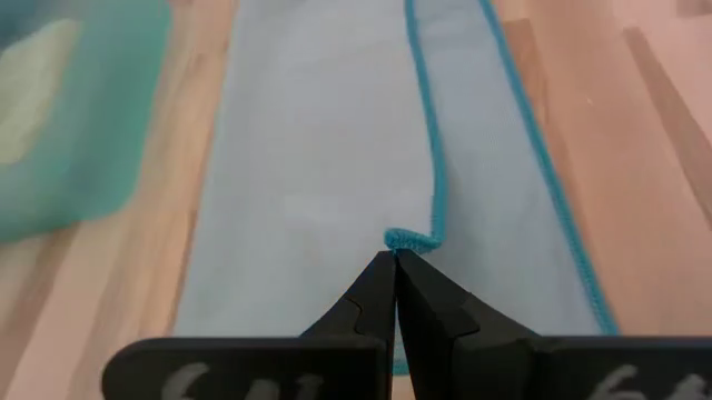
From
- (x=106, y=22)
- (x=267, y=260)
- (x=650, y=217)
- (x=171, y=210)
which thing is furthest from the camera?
(x=106, y=22)

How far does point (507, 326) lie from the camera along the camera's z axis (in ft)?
0.201

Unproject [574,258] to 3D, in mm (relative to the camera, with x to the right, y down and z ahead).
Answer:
(92, 23, 153)

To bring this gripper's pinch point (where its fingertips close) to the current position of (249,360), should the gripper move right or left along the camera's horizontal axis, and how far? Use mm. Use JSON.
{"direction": "left", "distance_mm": 21}

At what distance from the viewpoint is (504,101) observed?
0.651 feet

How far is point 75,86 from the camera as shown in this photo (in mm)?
264

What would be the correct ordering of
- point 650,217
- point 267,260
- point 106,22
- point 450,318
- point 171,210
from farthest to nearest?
point 106,22 → point 171,210 → point 267,260 → point 650,217 → point 450,318

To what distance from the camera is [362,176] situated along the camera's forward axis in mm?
202

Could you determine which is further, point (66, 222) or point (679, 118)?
point (66, 222)

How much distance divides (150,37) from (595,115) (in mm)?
363

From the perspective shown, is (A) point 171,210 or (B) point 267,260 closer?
(B) point 267,260

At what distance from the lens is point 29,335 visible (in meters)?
0.215

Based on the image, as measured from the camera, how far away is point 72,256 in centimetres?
23.6

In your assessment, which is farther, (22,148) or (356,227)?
(22,148)

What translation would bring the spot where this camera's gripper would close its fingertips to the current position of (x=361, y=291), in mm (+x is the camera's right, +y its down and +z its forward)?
(-10, 0, -34)

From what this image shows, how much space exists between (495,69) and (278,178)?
0.471 ft

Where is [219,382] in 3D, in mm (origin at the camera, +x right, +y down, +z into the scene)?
(-14, 18, 36)

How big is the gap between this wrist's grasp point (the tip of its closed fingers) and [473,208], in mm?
82

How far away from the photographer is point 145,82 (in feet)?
0.996

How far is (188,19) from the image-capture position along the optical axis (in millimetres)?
334

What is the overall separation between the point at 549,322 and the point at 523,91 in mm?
123

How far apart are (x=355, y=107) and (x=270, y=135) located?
58 mm

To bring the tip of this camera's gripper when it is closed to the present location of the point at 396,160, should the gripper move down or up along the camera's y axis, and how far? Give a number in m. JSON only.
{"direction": "up", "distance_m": 0.043}

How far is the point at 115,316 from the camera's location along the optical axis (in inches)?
8.03

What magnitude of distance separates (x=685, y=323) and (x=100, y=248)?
1.005 ft

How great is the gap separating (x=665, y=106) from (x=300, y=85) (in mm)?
207

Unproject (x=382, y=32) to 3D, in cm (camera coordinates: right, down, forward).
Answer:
(1.6, -12.0, 25.1)
